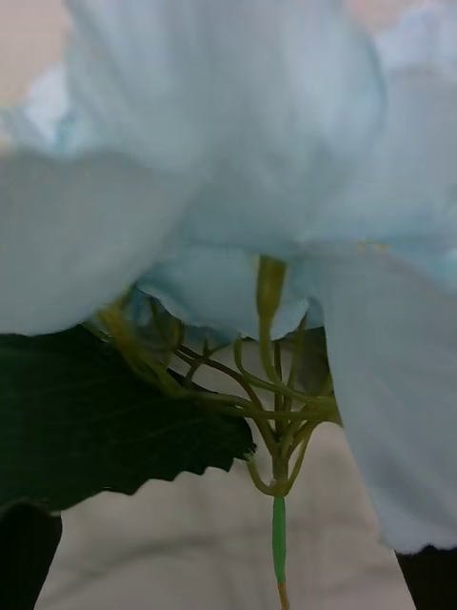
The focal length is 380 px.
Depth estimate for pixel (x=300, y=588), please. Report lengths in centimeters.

15.4cm.

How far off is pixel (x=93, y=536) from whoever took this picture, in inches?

5.5in.

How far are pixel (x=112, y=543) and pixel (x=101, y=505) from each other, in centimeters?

1.7cm.

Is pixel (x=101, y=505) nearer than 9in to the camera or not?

Yes.

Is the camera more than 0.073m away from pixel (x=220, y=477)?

Yes.

